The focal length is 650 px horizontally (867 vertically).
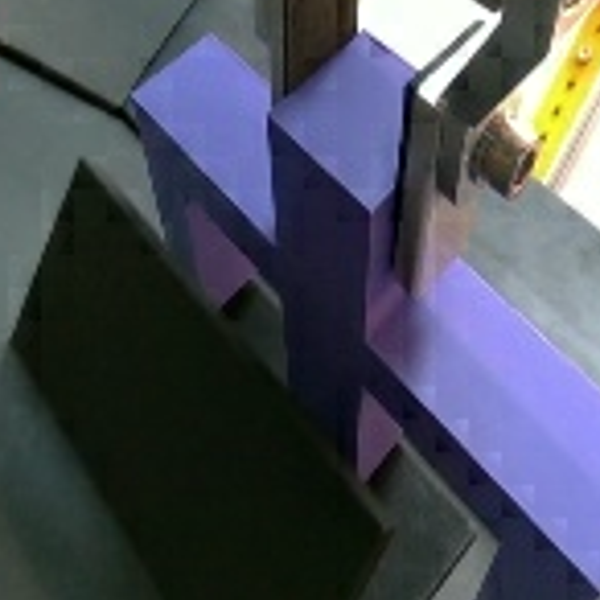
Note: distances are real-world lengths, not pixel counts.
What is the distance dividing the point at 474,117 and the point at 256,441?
7.1cm

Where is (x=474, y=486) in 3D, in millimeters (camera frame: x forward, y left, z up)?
(140, -39, -31)

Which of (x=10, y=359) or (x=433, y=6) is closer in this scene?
(x=10, y=359)

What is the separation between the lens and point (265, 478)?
0.142m

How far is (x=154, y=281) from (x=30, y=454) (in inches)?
1.77

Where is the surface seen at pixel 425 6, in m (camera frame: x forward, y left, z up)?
(0.762, -0.149, 0.261)

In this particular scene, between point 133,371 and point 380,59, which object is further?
point 133,371

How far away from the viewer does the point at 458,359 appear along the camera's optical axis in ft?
0.484

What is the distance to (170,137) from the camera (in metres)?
0.186

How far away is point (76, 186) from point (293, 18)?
8.4 cm

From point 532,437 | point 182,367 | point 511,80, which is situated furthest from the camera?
point 182,367

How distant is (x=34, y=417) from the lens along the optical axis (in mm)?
176

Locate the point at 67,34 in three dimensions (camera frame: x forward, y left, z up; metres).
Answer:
(0.486, 0.172, 0.147)

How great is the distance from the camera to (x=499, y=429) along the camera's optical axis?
0.458 ft

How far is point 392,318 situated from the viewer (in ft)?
0.496

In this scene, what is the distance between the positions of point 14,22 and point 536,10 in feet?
1.420

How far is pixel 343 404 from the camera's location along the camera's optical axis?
0.173 meters

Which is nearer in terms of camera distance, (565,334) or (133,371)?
(133,371)

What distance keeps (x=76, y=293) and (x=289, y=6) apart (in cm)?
9.1

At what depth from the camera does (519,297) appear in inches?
16.40

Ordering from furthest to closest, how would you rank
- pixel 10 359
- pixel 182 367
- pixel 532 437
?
pixel 10 359
pixel 182 367
pixel 532 437

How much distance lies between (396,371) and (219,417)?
4.2 cm

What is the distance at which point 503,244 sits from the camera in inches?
17.37
